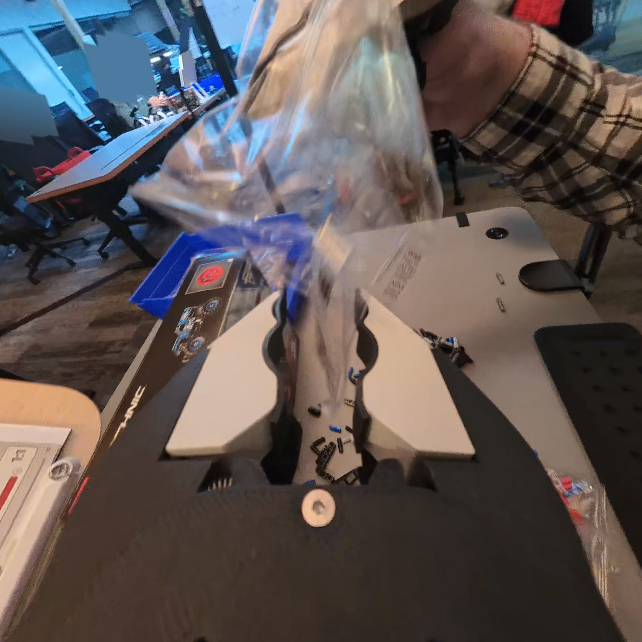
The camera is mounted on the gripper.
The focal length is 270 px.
- Find the distance between the grey table located at <451, 264> and the camera. I need it in cm.
= 47.0
- What distance separates the blue bin located at <167, 278> from the camera (cm)?
= 54.9
- So how far away from us is the black mat located at <590, 382> in this picture (cm)?
= 28.9
- Estimate the camera's range to the black lego box located at <194, 323>. I need it in cm.
= 25.1
- Say the depth of the spot at <573, 50>. I need it in cm.
= 20.0
- Find the real distance, not the image one, between the blue bin located at <167, 278> and the grey table located at <451, 264>. I need it in cm.
= 54.9
- How far is the black lego box located at <194, 323> to the spot at <573, 50> (cm)?
= 37.0
- What's the distance from my viewpoint to the spot at <0, 50> (cm)?
= 404.1
